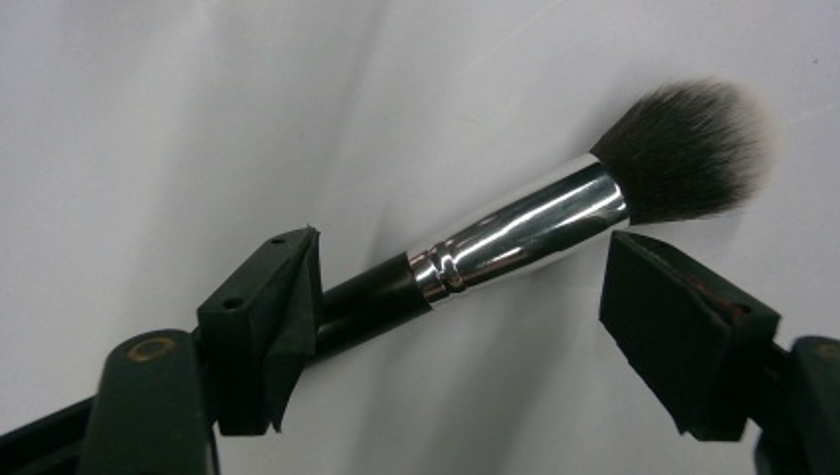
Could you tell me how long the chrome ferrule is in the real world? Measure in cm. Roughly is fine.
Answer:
5
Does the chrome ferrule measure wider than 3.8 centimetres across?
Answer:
No
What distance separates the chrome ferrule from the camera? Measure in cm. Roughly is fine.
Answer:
10
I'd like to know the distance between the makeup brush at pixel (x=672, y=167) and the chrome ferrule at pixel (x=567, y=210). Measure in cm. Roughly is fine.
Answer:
2
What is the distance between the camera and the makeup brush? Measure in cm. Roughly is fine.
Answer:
9
